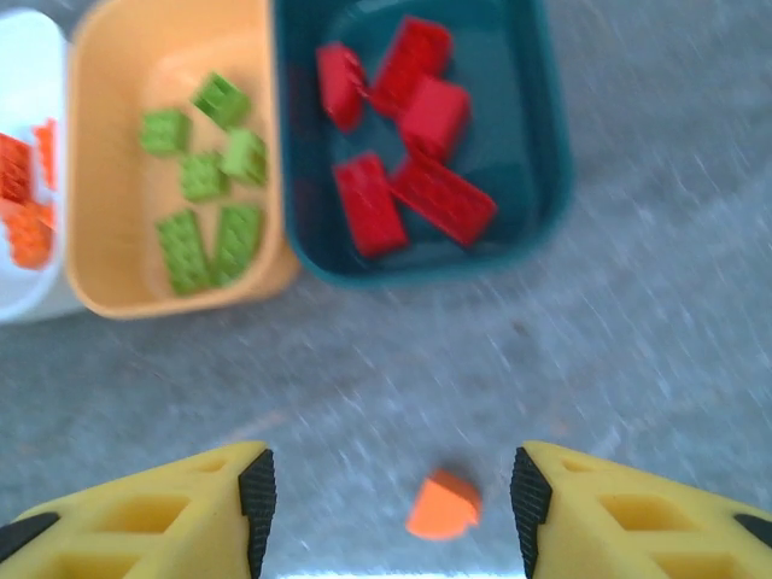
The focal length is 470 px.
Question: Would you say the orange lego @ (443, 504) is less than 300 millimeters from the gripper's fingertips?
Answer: yes

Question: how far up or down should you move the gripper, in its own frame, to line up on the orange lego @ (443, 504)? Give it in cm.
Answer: down by 15.5 centimeters

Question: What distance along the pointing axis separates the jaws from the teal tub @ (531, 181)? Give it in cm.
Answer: 23.8 centimeters

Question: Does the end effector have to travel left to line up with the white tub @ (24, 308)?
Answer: yes

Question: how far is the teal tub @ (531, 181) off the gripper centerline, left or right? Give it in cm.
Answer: right by 9.1 centimeters

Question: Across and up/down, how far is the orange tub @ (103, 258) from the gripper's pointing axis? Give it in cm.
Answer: left by 20.9 centimeters / down by 5.8 centimeters

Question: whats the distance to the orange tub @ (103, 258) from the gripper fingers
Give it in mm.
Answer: 326 millimeters

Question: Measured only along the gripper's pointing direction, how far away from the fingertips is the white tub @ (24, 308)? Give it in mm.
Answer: 215 millimeters

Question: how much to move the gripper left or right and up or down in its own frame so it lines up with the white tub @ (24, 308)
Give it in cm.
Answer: left by 25.4 centimeters / down by 8.3 centimeters

